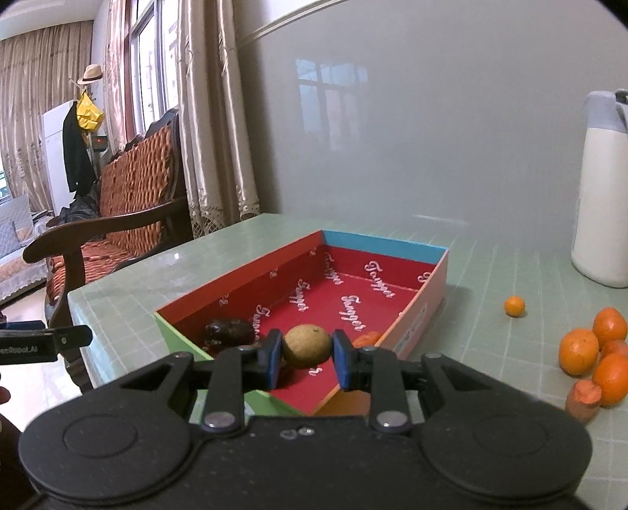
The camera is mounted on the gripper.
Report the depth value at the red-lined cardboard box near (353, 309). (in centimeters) Approximately 30.2 centimeters
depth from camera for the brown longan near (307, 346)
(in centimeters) Approximately 12.3 centimeters
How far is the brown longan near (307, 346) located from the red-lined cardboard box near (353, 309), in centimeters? Approximately 18.5 centimeters
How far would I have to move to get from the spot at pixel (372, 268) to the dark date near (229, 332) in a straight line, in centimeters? Approximately 19.2 centimeters
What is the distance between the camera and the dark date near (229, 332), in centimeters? Approximately 23.4 centimeters
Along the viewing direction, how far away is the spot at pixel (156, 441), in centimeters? Approximately 4.5 centimeters
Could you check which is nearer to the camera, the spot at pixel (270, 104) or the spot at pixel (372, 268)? The spot at pixel (372, 268)
